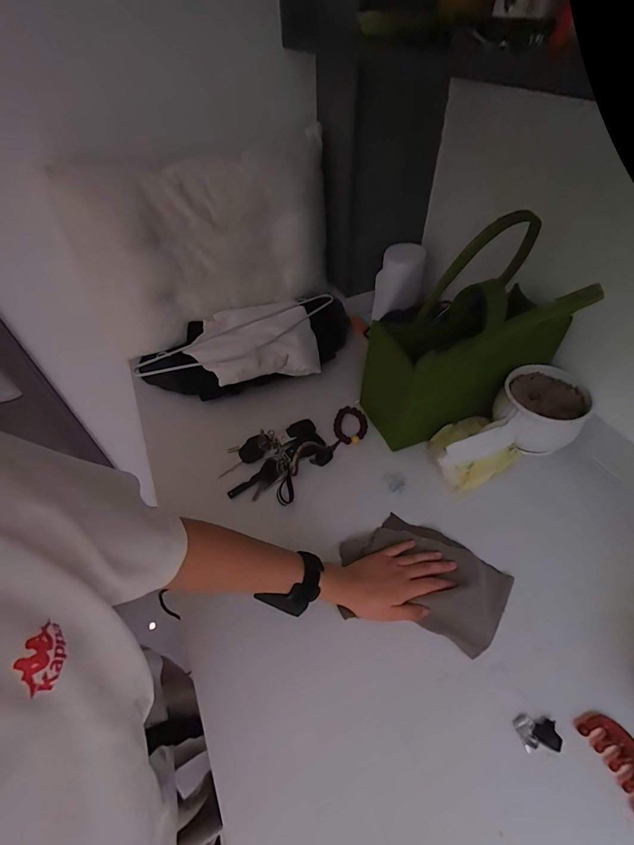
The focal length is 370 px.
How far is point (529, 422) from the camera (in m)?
0.586
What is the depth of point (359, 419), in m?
0.699
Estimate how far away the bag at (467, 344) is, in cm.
59.1
